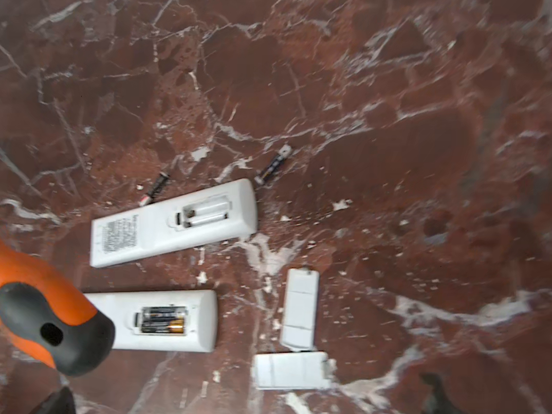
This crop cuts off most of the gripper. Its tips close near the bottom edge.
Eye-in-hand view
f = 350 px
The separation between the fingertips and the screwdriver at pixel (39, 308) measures 9.0cm.
